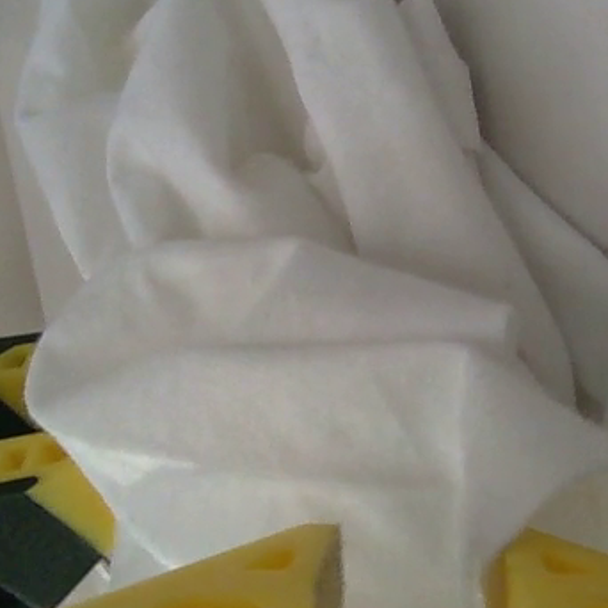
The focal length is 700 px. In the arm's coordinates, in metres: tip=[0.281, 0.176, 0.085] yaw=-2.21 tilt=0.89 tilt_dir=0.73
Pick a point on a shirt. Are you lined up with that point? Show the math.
Shirt: at (288, 361)
Going straight down, the gripper lands at: (450, 541)
Error right in the image ≈ -0.033 m
Error up in the image ≈ 0.018 m
Image right, in the arm's axes = (cos(yaw), sin(yaw)) = (cos(-2.21), sin(-2.21)) = (-0.597, -0.803)
Image up, in the arm's axes = (-sin(yaw), cos(yaw)) = (0.803, -0.597)
Move = error right * image right + error up * image up = -0.033 * (-0.597, -0.803) + 0.018 * (0.803, -0.597) = (0.034, 0.016) m
Target = tip + move = (0.281, 0.176) + (0.034, 0.016) = (0.315, 0.192) m
Distance to move = sqrt(0.034^2 + 0.016^2) = 0.038 m
Lined up (within 0.02 m)? 0.038 >= 0.02, so no
